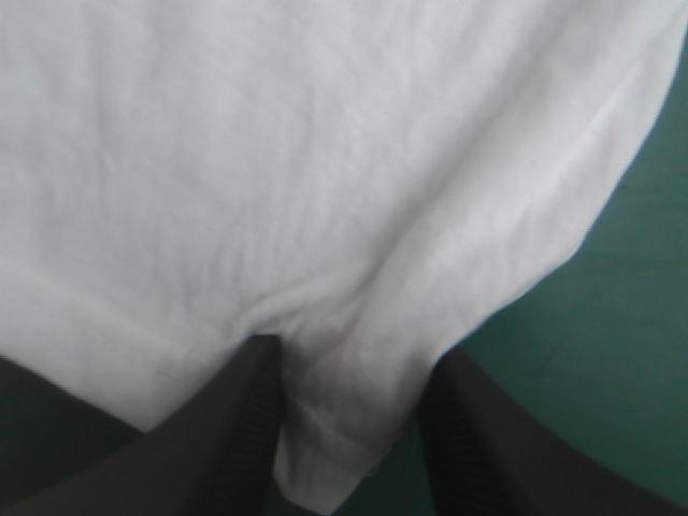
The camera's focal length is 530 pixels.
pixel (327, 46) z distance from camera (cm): 10.8
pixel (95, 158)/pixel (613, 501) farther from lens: pixel (95, 158)
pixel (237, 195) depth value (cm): 11.3
